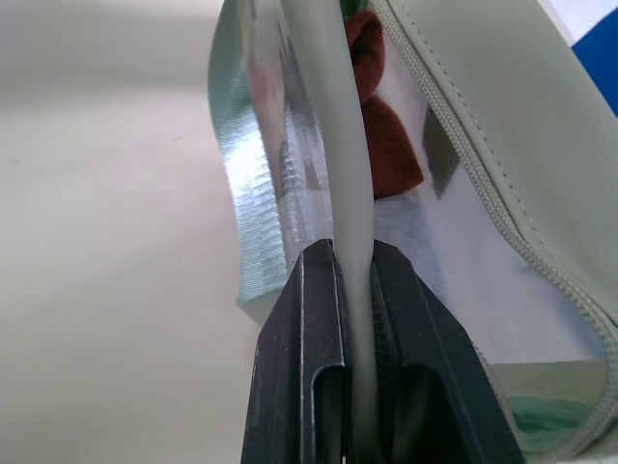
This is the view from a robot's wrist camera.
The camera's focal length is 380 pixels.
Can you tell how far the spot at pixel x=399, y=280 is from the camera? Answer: 6.8 cm
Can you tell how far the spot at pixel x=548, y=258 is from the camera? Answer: 7.4 cm
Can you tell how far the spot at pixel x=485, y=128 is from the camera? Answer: 8.3 cm
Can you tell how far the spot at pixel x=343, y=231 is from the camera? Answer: 7.4 cm
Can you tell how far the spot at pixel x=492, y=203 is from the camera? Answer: 7.8 cm
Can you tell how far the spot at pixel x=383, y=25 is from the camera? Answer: 8.5 cm
